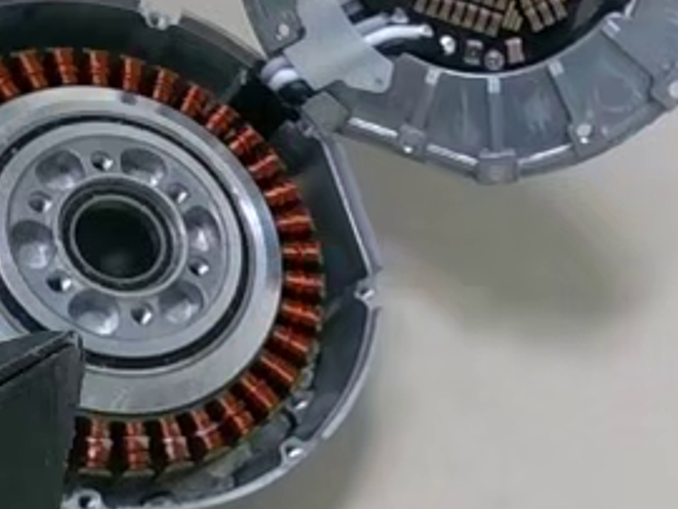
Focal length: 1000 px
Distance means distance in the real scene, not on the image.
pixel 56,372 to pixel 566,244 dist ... 6.4in
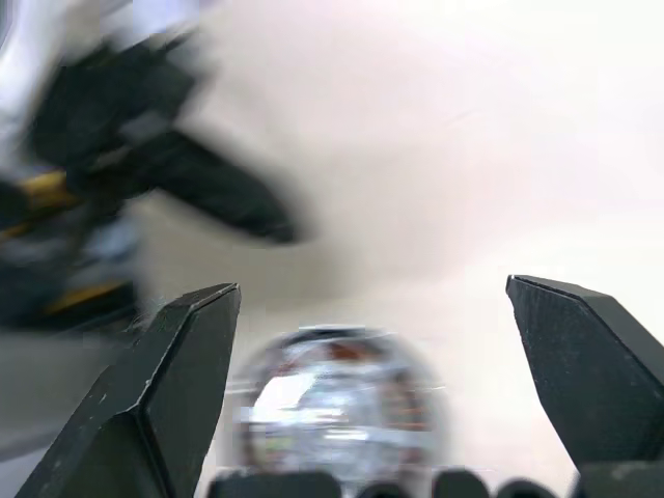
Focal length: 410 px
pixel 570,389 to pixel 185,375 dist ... 2.8in
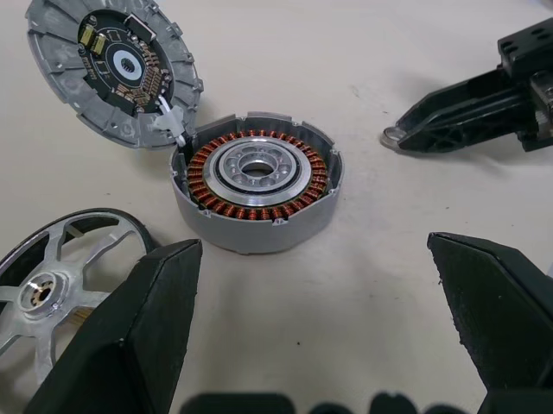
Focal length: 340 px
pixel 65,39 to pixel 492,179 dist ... 10.0in
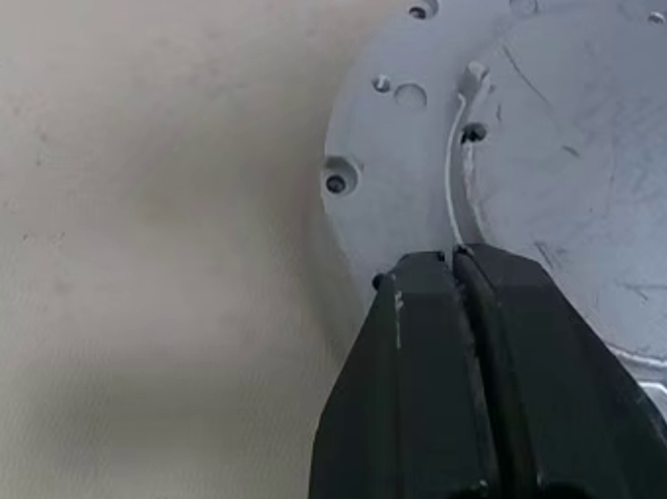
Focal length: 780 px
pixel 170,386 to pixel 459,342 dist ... 2.6in
